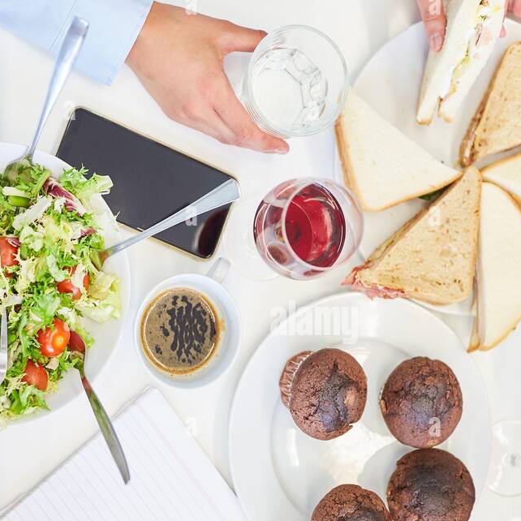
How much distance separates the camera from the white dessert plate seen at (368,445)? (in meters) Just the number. 0.838
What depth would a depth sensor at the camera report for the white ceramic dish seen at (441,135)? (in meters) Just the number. 0.842
